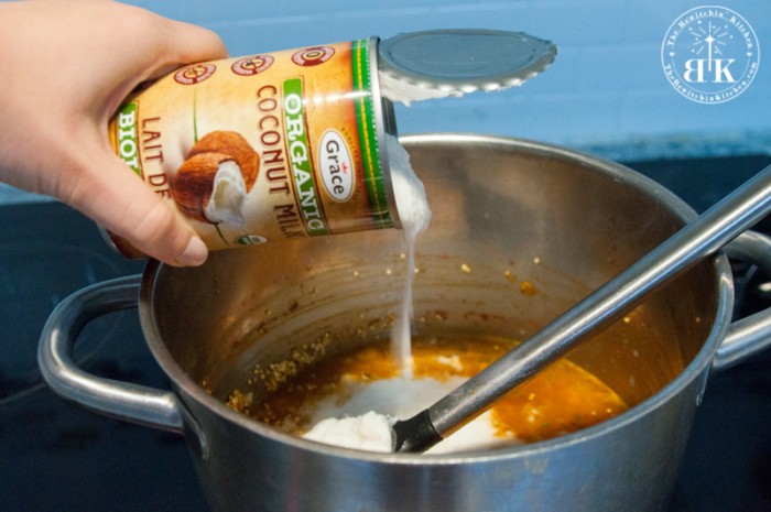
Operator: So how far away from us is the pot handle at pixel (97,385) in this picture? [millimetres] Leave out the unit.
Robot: 524
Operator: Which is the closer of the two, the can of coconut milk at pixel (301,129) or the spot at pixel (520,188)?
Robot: can of coconut milk at pixel (301,129)
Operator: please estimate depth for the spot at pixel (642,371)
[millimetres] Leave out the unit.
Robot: 668
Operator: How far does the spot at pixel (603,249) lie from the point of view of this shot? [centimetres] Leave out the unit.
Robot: 67.3
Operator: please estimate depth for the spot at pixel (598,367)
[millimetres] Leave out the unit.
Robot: 706
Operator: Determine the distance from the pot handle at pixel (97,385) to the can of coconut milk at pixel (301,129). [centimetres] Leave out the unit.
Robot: 13.5
